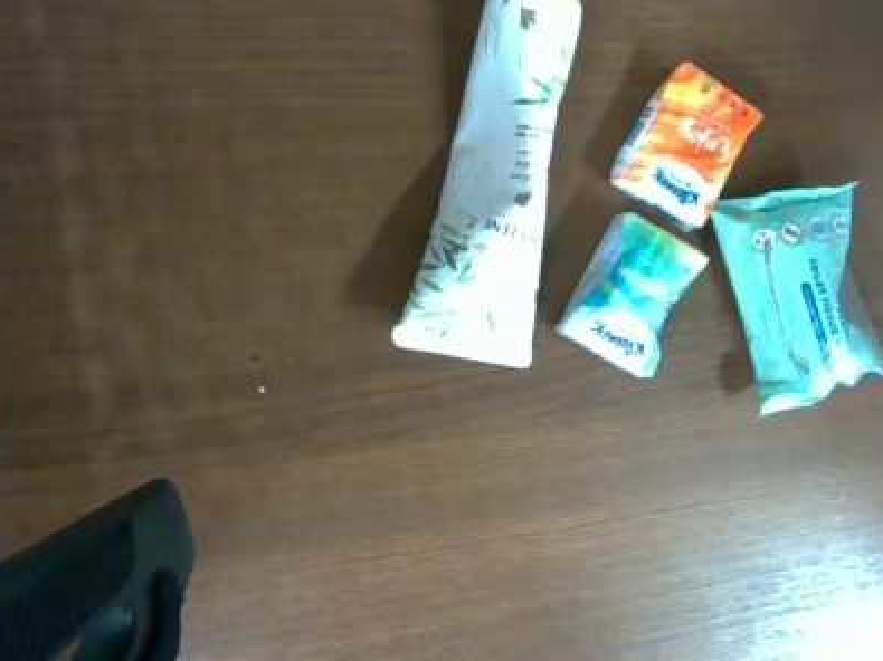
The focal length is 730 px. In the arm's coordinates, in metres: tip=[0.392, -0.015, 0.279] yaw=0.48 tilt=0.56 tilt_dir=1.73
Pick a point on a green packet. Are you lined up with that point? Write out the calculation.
Green packet: pixel (781, 228)
Where the gripper would land: (440, 365)
Gap right in the picture: about 0.176 m
Gap up in the picture: about 0.074 m
Picture right, in the arm's axes = (cos(yaw), sin(yaw)) = (cos(0.48), sin(0.48)) = (0.887, 0.462)
Picture up, in the arm's axes = (-sin(yaw), cos(yaw)) = (-0.462, 0.887)
Move = gap right * picture right + gap up * picture up = 0.176 * (0.887, 0.462) + 0.074 * (-0.462, 0.887) = (0.122, 0.147) m
New position = tip + move = (0.392, -0.015) + (0.122, 0.147) = (0.514, 0.132) m
Distance to move = sqrt(0.122^2 + 0.147^2) = 0.191 m
Lined up (within 0.02 m)? 0.191 >= 0.02, so no
